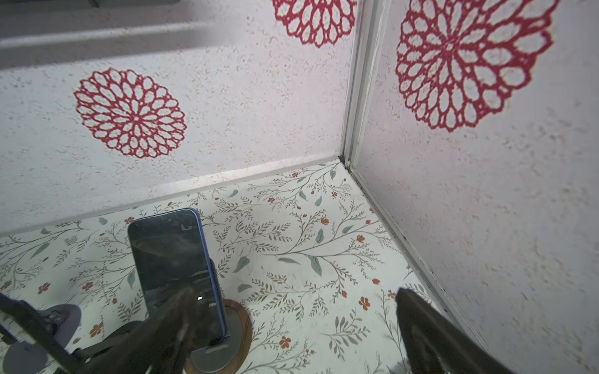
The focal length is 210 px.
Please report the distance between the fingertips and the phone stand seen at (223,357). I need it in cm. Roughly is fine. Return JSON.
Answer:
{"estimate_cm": 26}
